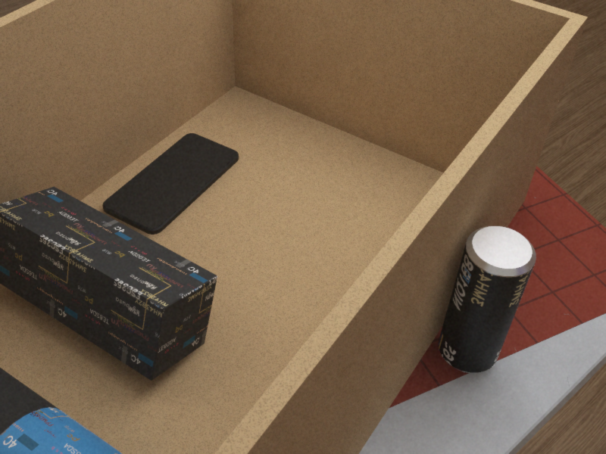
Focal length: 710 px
Looking through the camera, the box near column 104, row 280 is about 0.563m away.
Along the optical axis, the surface at column 432, row 340 lies beyond the can near column 485, row 297 by 0.093m.
From the viewpoint of this photo, the phone near column 170, row 183 is 0.765m away.
Along the camera's viewing axis, the surface at column 243, row 262 is 0.697m out.
From the viewpoint of this photo, the surface at column 45, row 1 is 0.612m away.
